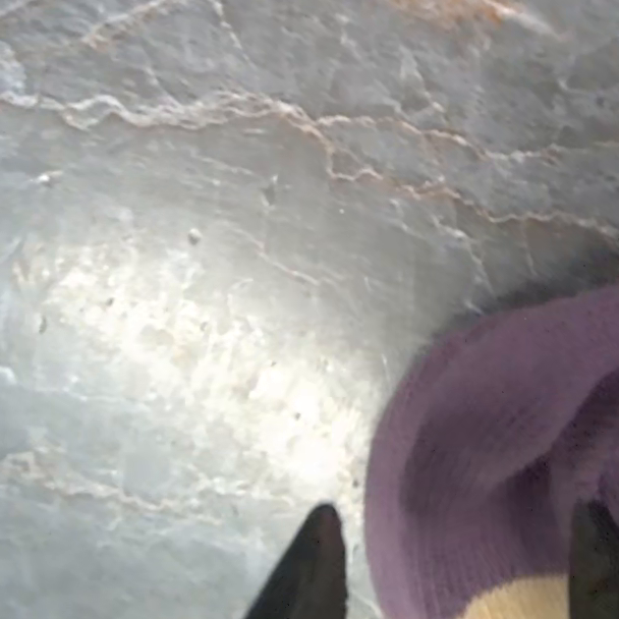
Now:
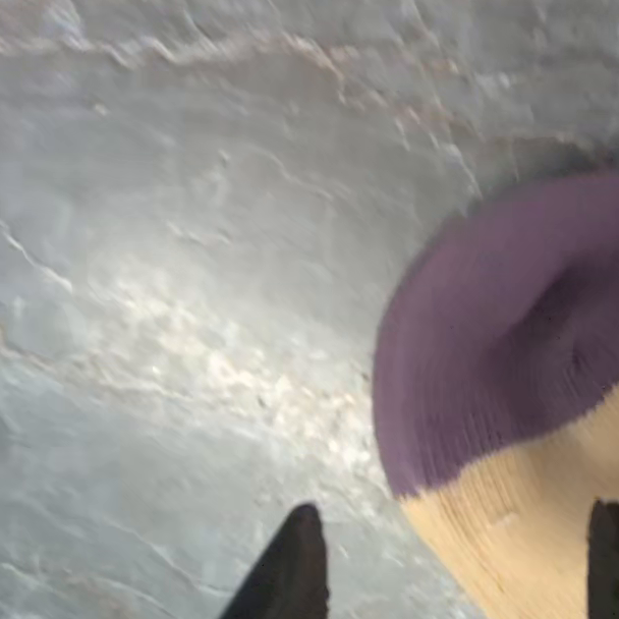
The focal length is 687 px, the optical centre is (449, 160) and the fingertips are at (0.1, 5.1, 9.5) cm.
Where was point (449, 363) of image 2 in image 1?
[457, 486]
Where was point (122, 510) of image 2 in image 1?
out of view
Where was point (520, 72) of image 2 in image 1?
[537, 149]
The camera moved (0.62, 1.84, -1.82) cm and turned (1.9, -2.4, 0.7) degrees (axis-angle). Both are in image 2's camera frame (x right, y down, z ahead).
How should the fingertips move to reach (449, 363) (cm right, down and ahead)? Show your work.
Match in image 1: (457, 486)
Lens distortion: small
Without the rotation = (457, 486) rotated by (-1.9, 2.4, -0.7) degrees = (490, 515)
Disparity in y = 515 − 363 = 152 px
Pixels from centre = 515 − 160 = 355 px
Depth = (focal length × move down − pixels from centre × move ahead) / disparity = (687 × 1.84 − 355 × (-1.82)) / 152 = (1264.08 − (-646.1)) / 152 = 1910.18 / 152 = 12.6 cm
Right of the camera ≈ 0.0 cm
Down from the camera ≈ 3.5 cm
Offset = (right, down, depth) − fingertips = (0.0, 3.5, 12.6) − (0.1, 5.1, 9.5) = (-0.1, -1.6, 3.1) cm
Would the fingertips close on that exact spot? no
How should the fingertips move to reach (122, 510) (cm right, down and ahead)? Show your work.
Match in image 1: out of view, so can't triangulate
Depth by eye ≈ 15.5 cm
Right of the camera ≈ -7.4 cm
Down from the camera ≈ 7.4 cm
Offset = (right, down, depth) − fingertips = (-7.4, 7.4, 15.5) − (0.1, 5.1, 9.5) = (-7.5, 2.3, 6.0) cm
Would the fingertips close on that exact spot? no
